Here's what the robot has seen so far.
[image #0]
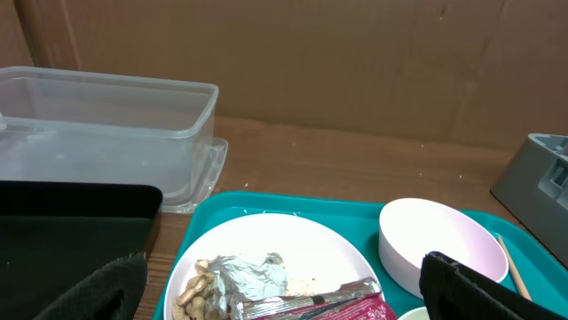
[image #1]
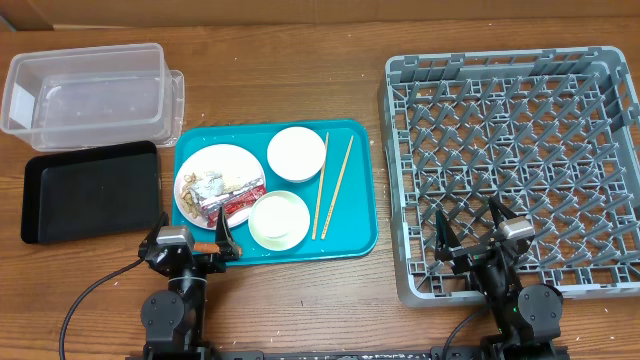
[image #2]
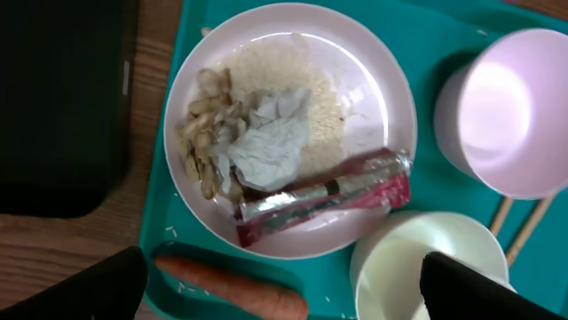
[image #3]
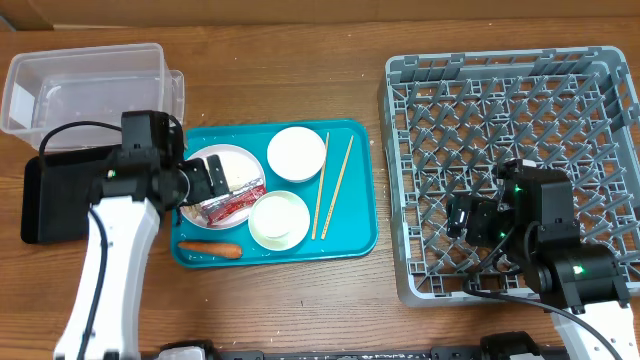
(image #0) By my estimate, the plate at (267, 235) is 32.1 centimeters from the camera.
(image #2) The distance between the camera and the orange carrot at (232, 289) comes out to 21.9 centimeters.
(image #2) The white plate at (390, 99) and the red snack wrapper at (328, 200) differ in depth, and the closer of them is the red snack wrapper.
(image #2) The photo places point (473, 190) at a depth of 25.7 centimeters.
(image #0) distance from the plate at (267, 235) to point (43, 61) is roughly 62.5 centimeters
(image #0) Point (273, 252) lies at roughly 29.9 centimeters from the camera.
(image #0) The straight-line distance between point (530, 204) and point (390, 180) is 18.6 centimeters.
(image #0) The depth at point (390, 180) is 46.6 centimeters.
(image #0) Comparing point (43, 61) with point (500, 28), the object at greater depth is point (43, 61).
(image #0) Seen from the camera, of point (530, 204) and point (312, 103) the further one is point (312, 103).
